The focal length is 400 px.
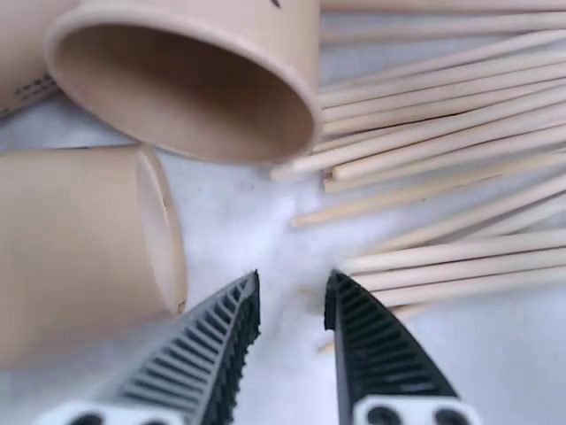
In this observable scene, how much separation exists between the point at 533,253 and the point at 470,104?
0.176 ft

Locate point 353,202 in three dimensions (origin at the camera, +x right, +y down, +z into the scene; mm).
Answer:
(24, -4, 138)

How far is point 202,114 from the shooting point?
14.4 centimetres

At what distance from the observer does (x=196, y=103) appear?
0.473 ft

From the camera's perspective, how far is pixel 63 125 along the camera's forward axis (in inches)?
5.95

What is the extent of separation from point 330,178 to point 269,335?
5.7 cm

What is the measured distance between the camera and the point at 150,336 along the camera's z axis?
0.135 m

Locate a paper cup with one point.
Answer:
(80, 240)

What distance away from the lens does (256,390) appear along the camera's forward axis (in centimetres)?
13.0

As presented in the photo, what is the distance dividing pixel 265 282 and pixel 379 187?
0.051m

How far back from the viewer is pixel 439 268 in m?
0.130

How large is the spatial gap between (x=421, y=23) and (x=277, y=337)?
12.4 centimetres

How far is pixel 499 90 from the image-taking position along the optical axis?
0.458 ft

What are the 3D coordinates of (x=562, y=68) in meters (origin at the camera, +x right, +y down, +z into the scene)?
(0.097, -0.050, 0.137)

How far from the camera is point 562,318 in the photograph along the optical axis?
0.125 metres
